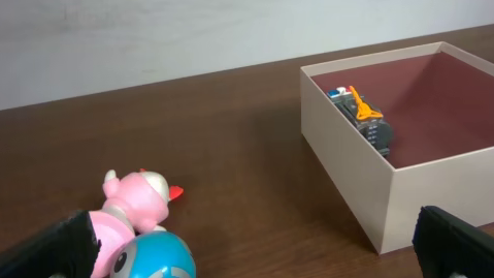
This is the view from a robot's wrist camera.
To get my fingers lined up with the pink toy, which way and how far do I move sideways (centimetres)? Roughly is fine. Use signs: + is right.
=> -11
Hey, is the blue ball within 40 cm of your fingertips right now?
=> Yes
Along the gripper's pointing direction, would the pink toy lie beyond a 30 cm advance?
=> No
